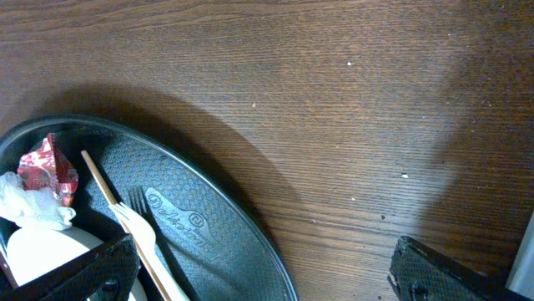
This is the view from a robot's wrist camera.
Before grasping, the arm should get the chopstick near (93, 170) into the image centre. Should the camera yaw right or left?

left

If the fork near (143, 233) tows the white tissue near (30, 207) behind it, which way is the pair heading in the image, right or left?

right

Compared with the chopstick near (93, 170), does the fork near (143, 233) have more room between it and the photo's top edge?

yes

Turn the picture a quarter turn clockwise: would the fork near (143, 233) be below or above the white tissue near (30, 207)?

below

